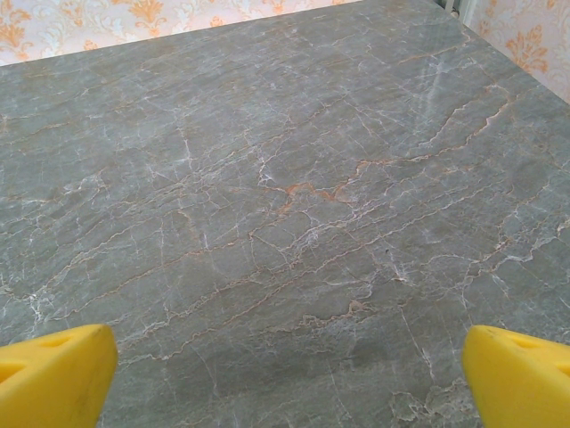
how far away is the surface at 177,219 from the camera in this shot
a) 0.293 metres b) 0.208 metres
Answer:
b) 0.208 metres
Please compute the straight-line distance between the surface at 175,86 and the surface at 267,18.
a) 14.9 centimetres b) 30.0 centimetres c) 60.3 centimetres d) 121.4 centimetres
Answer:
a) 14.9 centimetres
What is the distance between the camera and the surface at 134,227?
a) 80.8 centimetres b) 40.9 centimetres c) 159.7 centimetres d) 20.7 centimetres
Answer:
d) 20.7 centimetres
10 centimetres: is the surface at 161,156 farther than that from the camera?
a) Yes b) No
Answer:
a) Yes
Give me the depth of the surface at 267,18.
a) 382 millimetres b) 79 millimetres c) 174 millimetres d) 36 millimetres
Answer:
a) 382 millimetres
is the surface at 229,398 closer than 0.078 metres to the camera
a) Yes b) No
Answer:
b) No
